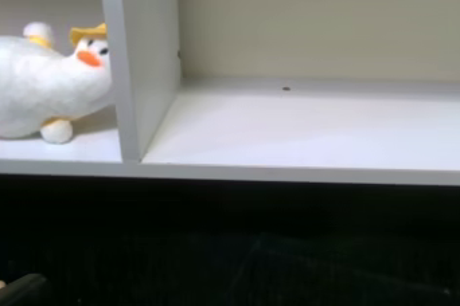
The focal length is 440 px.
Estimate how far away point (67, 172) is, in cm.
32.2
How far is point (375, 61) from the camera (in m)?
0.479
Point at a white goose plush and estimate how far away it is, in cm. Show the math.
Location: (34, 89)
Edge pixels: (2, 136), (4, 37)
Span in pixels = √((4 − 2)² + (136 − 37)²) = 99 px
Actual span ≈ 7.4 cm
Depth = focal length × actual span ÷ span in pixels = 440 × 7.4 ÷ 99 = 32.9 cm
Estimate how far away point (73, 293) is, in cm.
32.3
